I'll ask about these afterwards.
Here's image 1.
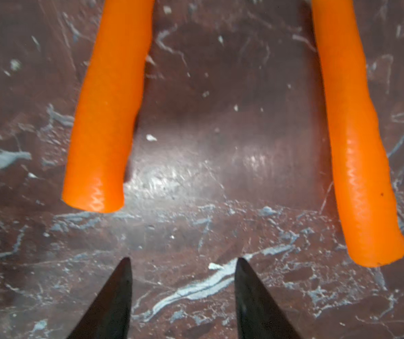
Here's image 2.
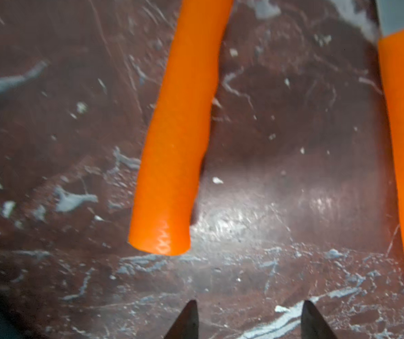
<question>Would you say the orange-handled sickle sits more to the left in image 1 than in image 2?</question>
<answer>Yes.</answer>
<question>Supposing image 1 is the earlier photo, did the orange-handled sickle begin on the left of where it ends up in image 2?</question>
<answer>Yes.</answer>
